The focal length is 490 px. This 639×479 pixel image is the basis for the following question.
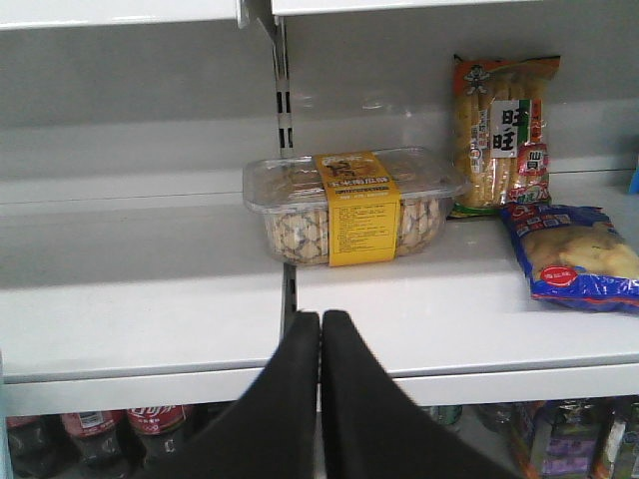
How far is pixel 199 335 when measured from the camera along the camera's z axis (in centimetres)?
45.4

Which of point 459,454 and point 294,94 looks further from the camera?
point 294,94

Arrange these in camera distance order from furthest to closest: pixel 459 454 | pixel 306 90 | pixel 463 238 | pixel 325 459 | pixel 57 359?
pixel 306 90 → pixel 463 238 → pixel 57 359 → pixel 325 459 → pixel 459 454

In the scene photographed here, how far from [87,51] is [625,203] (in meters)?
0.730

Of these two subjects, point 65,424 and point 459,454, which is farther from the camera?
point 65,424

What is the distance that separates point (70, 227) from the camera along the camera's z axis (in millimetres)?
686

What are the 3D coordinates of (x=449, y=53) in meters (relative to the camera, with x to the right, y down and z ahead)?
(0.171, -0.219, 0.643)

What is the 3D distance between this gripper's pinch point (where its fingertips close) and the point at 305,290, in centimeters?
39.3

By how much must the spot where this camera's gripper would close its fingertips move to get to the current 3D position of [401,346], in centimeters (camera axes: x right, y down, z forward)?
(7.2, 7.8, 30.6)

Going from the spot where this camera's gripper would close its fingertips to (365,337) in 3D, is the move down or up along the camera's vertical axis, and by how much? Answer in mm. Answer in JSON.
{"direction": "down", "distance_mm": 73}

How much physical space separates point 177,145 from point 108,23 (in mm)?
417

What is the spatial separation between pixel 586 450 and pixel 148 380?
49.2 cm

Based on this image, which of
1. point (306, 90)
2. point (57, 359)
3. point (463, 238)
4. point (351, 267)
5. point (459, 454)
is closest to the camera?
point (459, 454)

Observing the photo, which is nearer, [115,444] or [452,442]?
[452,442]

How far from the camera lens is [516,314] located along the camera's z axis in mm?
457

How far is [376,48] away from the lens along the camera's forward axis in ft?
2.092

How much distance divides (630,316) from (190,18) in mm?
437

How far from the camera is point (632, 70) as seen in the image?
0.661m

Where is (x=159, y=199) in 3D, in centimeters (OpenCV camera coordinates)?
(-23.2, -3.4, 72.5)

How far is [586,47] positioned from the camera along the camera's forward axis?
645 millimetres

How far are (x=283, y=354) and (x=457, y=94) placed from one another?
60.3 centimetres

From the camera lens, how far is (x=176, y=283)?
53.7 cm

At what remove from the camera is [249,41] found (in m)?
0.630

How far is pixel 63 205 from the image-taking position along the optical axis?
0.728 metres

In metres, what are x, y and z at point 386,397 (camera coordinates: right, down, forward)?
(0.011, 0.028, 0.079)

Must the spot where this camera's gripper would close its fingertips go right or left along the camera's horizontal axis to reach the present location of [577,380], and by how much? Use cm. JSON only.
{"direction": "right", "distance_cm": 21.0}

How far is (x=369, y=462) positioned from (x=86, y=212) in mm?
753
